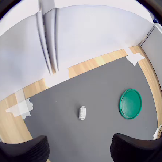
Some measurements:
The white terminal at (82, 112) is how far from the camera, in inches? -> 8.2
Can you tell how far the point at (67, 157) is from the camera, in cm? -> 17.7
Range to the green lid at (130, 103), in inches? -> 9.7
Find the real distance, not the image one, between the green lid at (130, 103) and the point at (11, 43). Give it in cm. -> 29.7
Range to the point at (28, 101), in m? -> 0.218
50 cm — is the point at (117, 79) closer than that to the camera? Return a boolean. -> true
